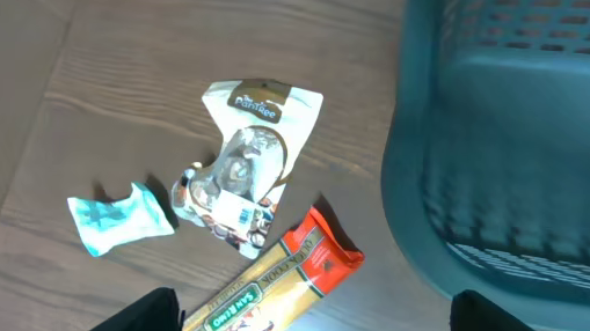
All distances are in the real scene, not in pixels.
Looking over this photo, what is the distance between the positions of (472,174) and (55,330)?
57.7 centimetres

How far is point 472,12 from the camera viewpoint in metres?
0.39

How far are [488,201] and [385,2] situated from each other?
30.2 centimetres

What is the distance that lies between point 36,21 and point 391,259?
0.60 m

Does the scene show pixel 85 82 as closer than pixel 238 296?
No

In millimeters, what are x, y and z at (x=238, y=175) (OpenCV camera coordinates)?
(-71, 13, 478)

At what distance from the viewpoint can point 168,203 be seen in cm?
51.8

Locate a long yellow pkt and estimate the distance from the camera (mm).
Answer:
[277,303], 430 mm

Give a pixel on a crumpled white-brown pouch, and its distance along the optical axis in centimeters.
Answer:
[249,152], 48.5 centimeters

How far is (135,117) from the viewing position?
0.56 metres

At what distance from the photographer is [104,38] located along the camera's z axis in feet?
1.96

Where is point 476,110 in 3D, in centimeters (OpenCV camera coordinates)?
(21.5, -6.5, 43.4)

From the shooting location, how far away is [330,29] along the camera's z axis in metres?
0.53

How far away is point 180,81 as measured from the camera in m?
0.56

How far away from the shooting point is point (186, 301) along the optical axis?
0.49 metres

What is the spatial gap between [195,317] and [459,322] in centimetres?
42.9

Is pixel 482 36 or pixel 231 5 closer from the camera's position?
pixel 482 36

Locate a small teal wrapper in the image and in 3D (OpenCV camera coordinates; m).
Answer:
(115, 218), at (-0.231, 0.068, 0.495)

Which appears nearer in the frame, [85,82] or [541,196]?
[541,196]

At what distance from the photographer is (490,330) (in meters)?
0.07
